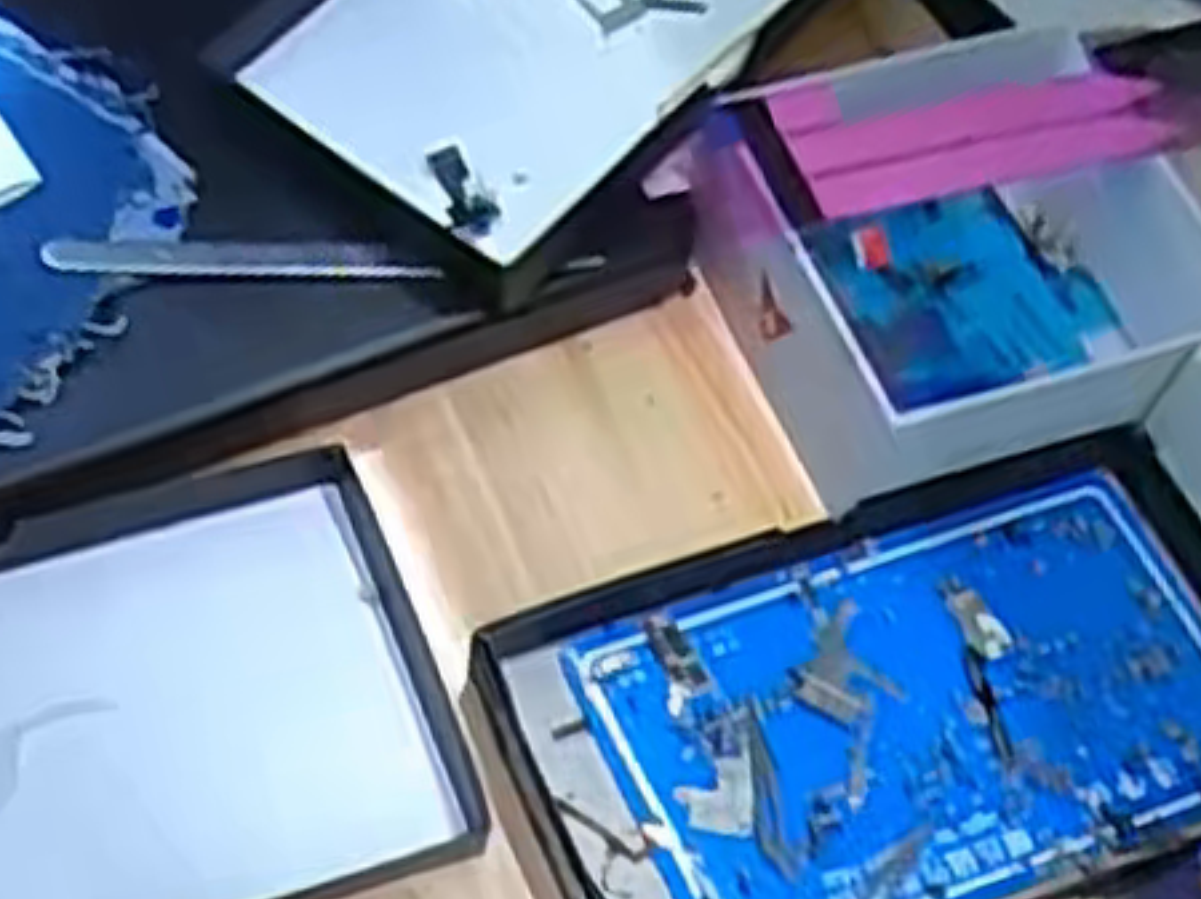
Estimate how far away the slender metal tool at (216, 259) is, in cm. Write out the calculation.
Edges: (39, 259), (421, 259)
Real size parallel to the image plane ≈ 9.0 cm
Size in the image = 421 - 39 = 382 px
Focal length ≈ 1750 px
Depth = focal length × real size / size in the image = 1750 × 9.0 / 382 = 41.2 cm
